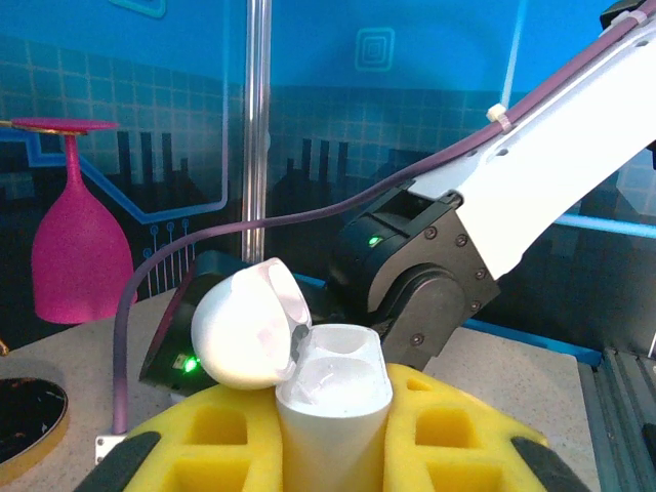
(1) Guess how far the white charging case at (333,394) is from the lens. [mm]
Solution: It's roughly 67 millimeters from the lens.
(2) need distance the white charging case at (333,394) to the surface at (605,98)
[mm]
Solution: Approximately 216 millimeters.
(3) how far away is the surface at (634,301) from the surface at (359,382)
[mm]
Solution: approx 752 millimeters
